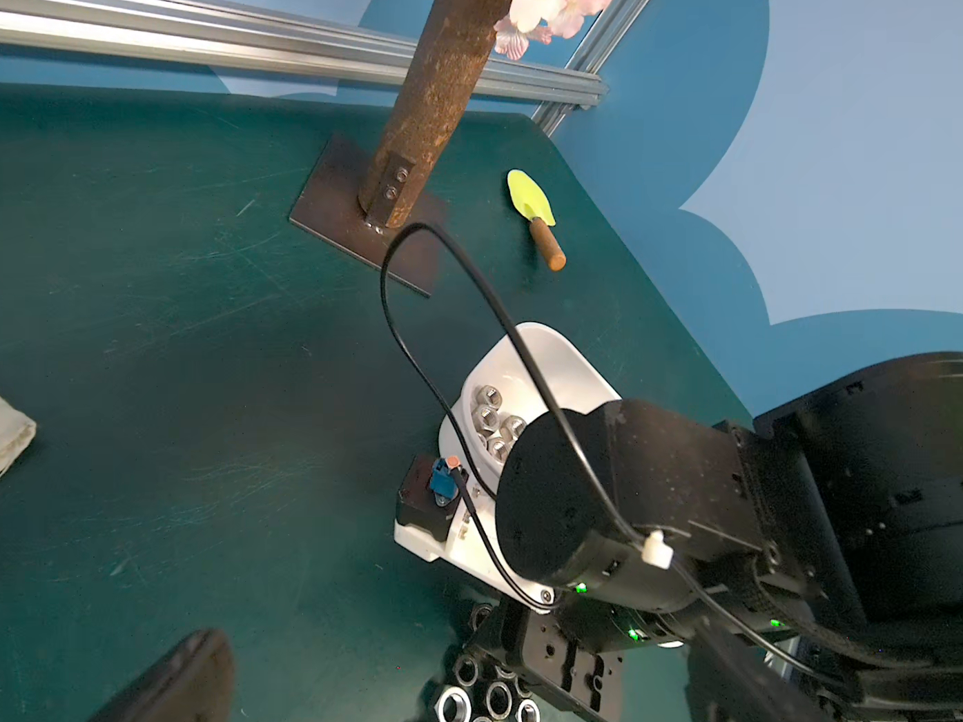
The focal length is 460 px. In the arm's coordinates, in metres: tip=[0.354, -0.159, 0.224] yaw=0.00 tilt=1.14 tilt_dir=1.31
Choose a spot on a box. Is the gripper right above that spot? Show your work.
Box: at (551, 349)
Going straight down, the gripper lands at: (263, 674)
Gap right in the image: about 0.187 m
Gap up in the image: about 0.235 m
Image right, in the arm's axes = (cos(yaw), sin(yaw)) = (cos(0.00), sin(0.00)) = (1.000, 0.000)
Image up, in the arm's axes = (-sin(yaw), cos(yaw)) = (0.000, 1.000)
Move = gap right * image right + gap up * image up = 0.187 * (1.000, 0.000) + 0.235 * (0.000, 1.000) = (0.187, 0.235) m
Target = tip + move = (0.354, -0.159) + (0.187, 0.235) = (0.541, 0.076) m
Distance to move = sqrt(0.187^2 + 0.235^2) = 0.300 m
Lined up (within 0.02 m)? 0.300 >= 0.02, so no
